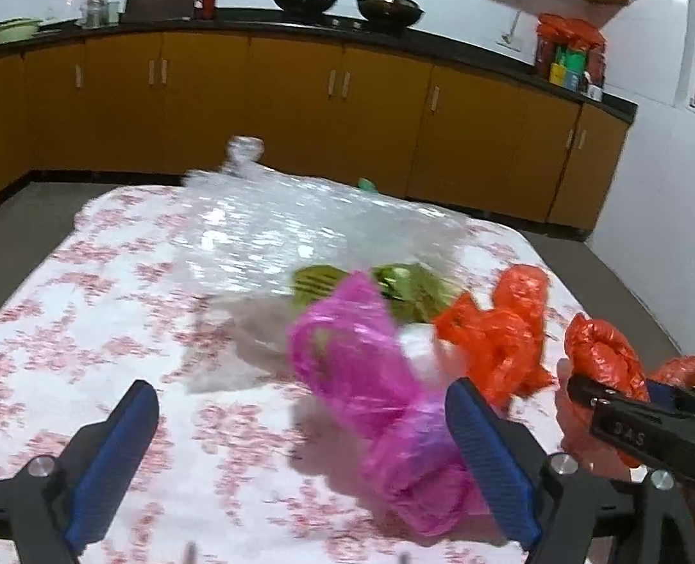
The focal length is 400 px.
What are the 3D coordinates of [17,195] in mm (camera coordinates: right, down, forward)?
(-1599, -432, 1391)

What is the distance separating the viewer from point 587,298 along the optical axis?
4.850ft

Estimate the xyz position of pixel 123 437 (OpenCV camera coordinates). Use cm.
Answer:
(-5.3, 3.8, 7.8)

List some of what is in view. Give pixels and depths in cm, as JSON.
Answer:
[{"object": "glossy pink bag", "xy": [370, 395], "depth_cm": 16.2}]

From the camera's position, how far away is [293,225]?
235 millimetres

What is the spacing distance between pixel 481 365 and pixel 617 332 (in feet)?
0.424

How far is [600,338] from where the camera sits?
230 millimetres

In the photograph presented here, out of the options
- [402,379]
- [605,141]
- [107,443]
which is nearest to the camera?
[107,443]

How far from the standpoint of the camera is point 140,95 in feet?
4.559

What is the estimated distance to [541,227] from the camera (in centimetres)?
199.0

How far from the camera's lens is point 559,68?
1738mm

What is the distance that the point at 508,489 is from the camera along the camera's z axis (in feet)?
0.242

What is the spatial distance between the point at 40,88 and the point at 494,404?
2081 mm

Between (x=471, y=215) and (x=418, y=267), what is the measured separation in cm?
178.3

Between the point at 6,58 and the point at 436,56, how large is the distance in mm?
1928

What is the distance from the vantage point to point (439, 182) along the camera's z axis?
1757 mm

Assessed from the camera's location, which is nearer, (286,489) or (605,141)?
(286,489)

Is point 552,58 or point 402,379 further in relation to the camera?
point 552,58
